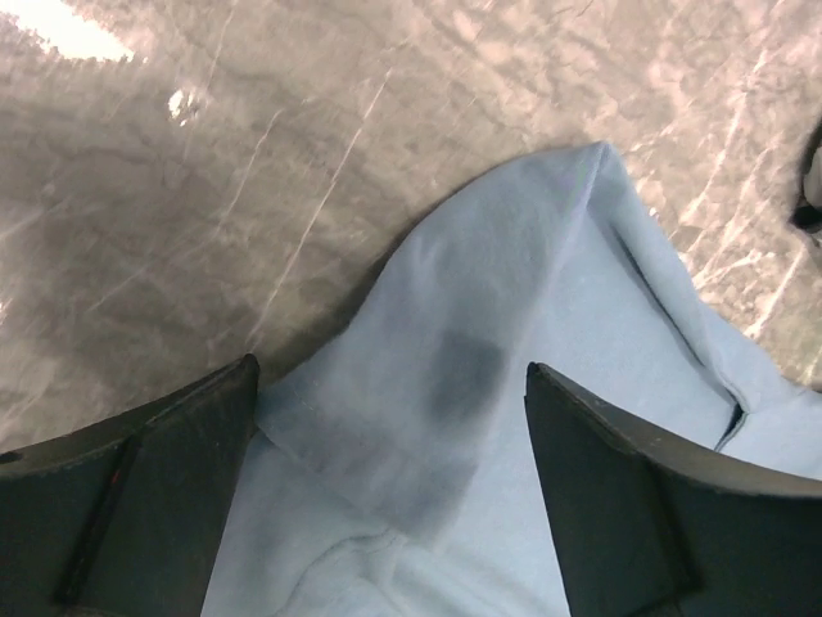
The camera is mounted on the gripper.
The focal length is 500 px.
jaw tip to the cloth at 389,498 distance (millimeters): 56
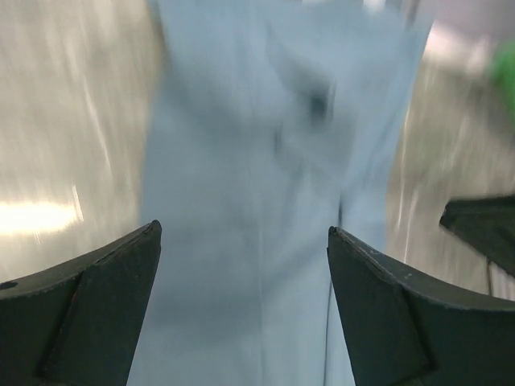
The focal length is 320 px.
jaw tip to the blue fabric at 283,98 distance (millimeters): 194
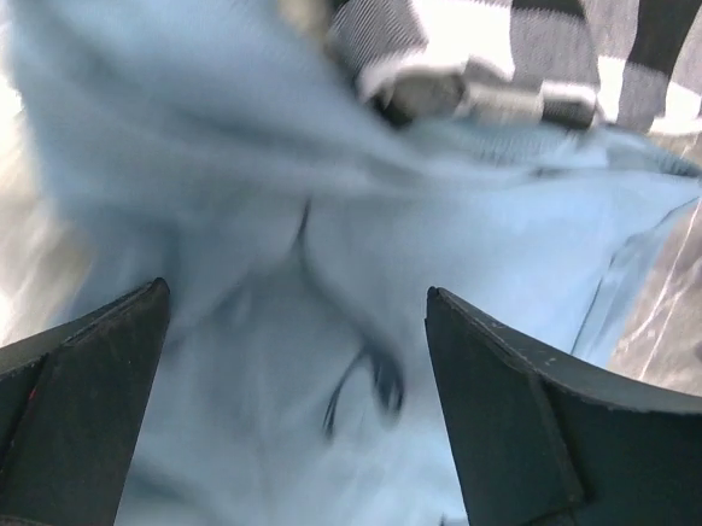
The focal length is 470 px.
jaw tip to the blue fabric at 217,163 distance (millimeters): 50
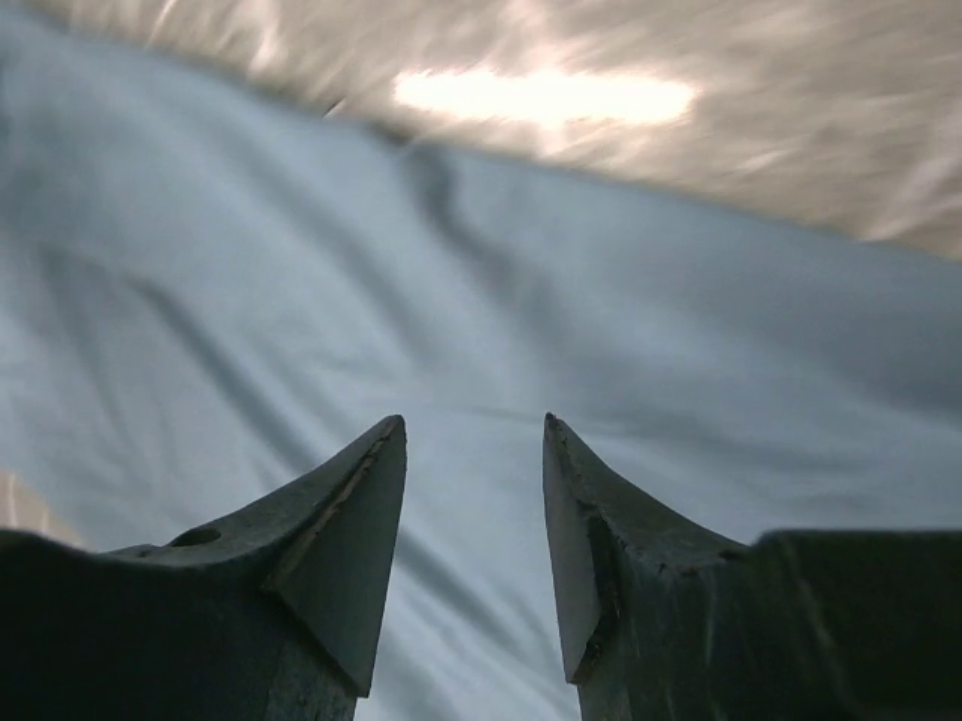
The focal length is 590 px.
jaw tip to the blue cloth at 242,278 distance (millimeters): 185
